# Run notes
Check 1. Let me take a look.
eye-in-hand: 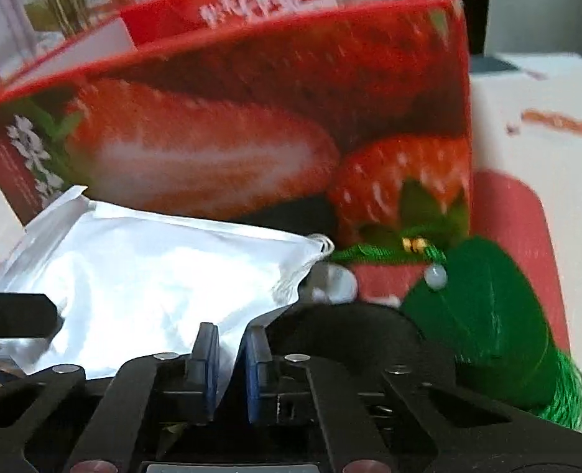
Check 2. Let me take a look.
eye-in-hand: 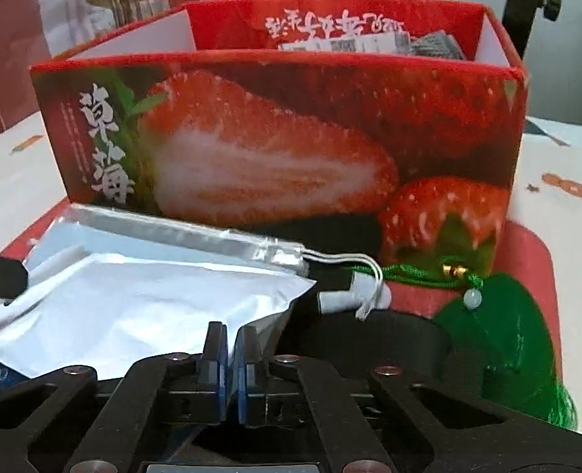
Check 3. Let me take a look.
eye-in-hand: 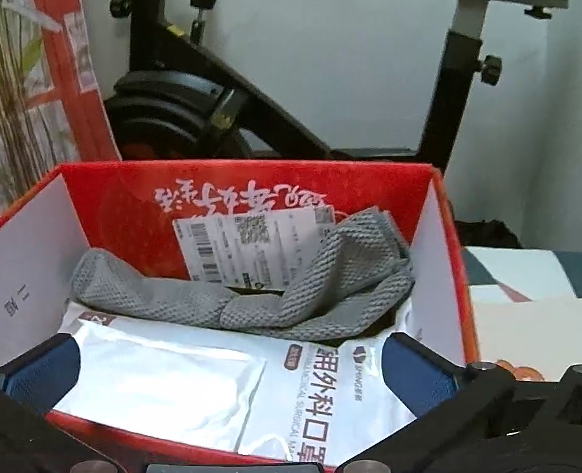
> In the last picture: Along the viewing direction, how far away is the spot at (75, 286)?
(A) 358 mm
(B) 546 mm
A
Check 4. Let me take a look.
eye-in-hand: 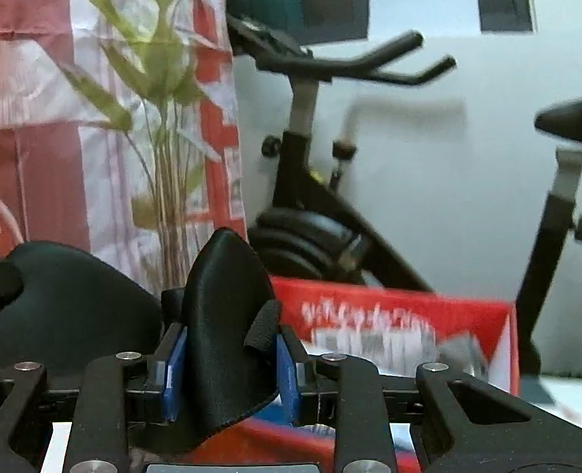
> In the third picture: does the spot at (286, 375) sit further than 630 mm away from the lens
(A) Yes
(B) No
B
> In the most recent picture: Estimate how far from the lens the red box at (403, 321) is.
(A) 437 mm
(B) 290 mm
A
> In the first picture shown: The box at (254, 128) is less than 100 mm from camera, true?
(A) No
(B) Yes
A
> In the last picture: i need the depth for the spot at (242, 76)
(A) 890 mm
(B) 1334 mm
B
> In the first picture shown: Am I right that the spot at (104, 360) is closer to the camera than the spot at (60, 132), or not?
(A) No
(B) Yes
B
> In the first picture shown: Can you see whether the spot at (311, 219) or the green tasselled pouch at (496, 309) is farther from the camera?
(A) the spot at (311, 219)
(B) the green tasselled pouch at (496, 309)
A
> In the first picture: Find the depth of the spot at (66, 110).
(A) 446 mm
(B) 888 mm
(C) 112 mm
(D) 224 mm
D
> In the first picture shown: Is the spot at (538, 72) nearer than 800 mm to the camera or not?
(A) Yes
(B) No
A
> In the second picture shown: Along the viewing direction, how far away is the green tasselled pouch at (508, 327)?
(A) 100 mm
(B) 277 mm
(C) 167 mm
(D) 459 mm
C
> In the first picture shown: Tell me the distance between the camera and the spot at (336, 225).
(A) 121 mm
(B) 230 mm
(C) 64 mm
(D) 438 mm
B
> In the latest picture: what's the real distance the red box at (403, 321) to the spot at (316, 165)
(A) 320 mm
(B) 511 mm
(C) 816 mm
C
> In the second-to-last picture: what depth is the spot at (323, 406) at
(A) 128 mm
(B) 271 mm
B
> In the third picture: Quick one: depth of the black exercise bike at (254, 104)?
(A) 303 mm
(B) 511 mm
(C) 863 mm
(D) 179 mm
C
